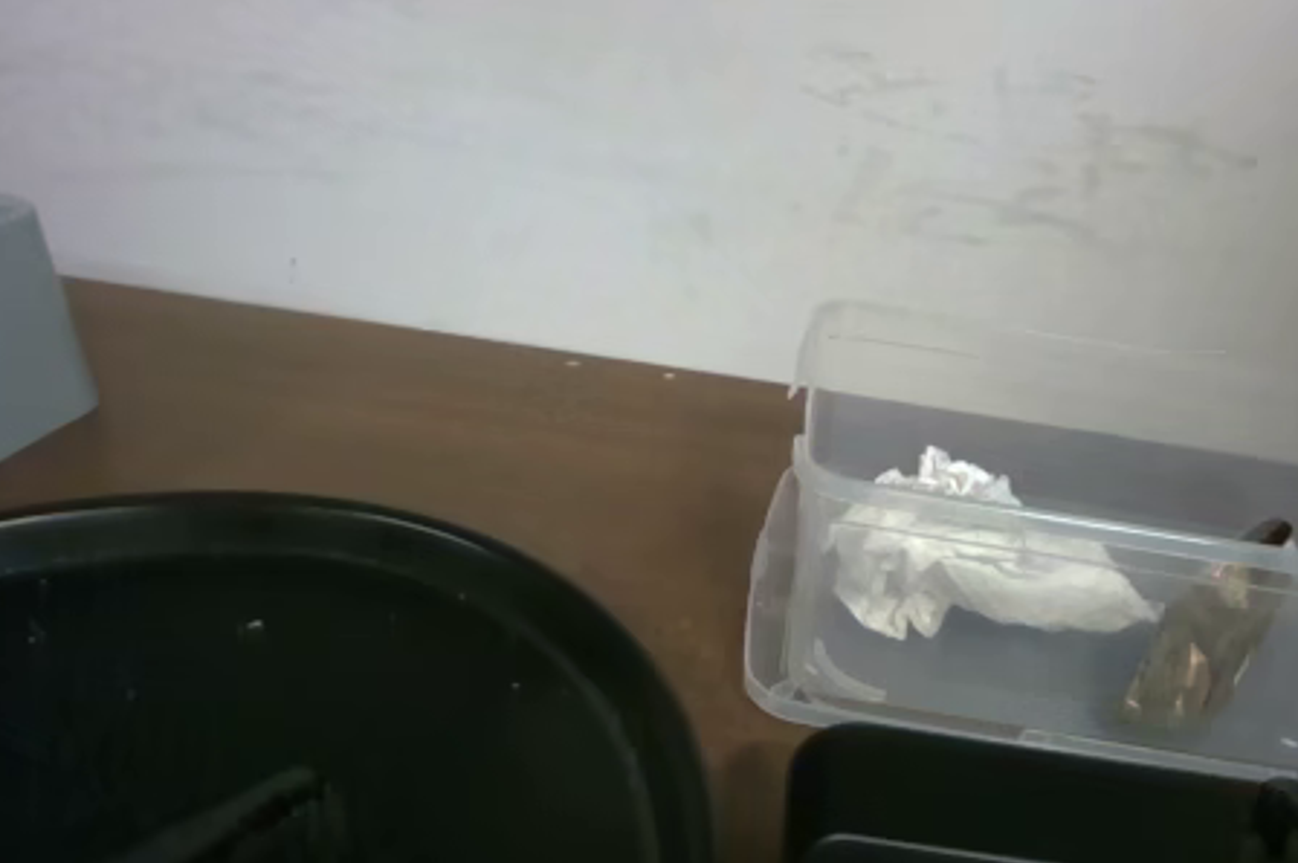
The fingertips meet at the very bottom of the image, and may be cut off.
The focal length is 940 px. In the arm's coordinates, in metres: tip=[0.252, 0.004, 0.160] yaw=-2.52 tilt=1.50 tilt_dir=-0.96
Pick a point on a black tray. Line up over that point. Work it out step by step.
Black tray: at (152, 650)
Where the gripper would land: below the picture
Offset right in the picture ≈ -0.212 m
Offset up in the picture ≈ 0.200 m
Picture right, in the arm's axes = (cos(yaw), sin(yaw)) = (cos(-2.52), sin(-2.52)) = (-0.813, -0.582)
Picture up, in the arm's axes = (-sin(yaw), cos(yaw)) = (0.582, -0.813)
Move = offset right * picture right + offset up * picture up = -0.212 * (-0.813, -0.582) + 0.200 * (0.582, -0.813) = (0.289, -0.039) m
Target = tip + move = (0.252, 0.004) + (0.289, -0.039) = (0.541, -0.035) m
Distance to move = sqrt(0.289^2 + (-0.039)^2) = 0.292 m
Lined up before the move (within 0.02 m)? 0.292 >= 0.02, so no
